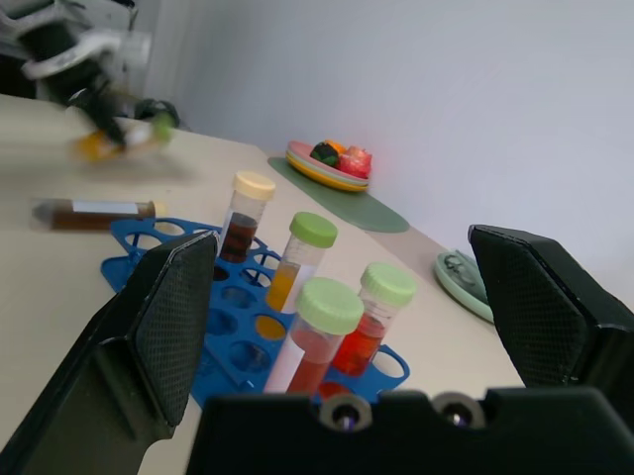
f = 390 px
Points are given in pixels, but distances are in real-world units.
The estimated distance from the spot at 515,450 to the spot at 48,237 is 15.7 in.
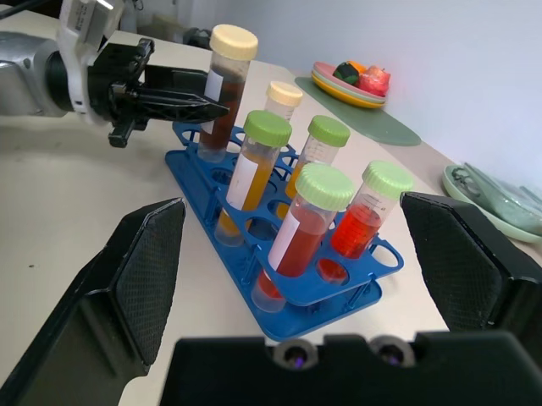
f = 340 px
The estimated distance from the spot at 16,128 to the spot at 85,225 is 6.2 in.
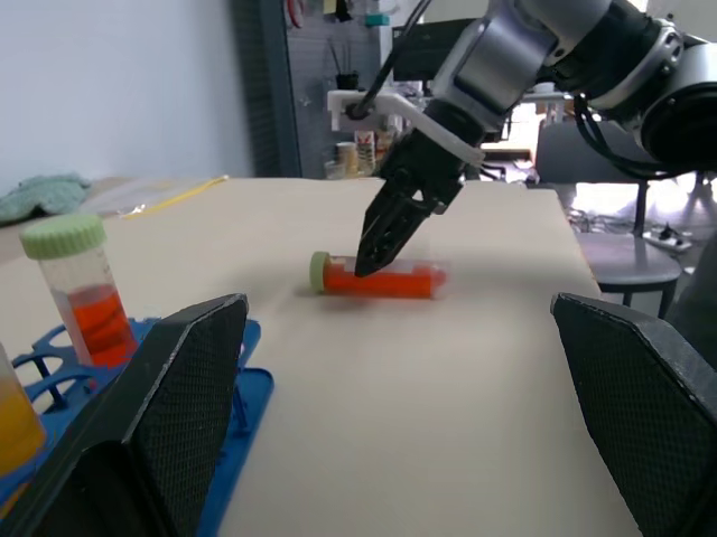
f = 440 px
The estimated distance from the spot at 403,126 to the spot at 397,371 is 7.1 in.
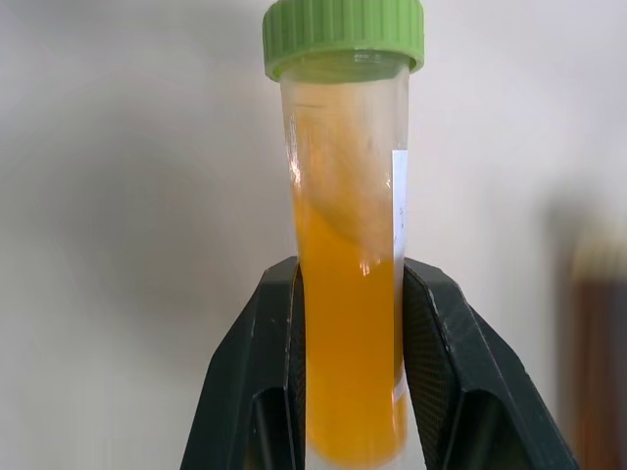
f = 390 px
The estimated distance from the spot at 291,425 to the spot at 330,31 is 2.6 in.
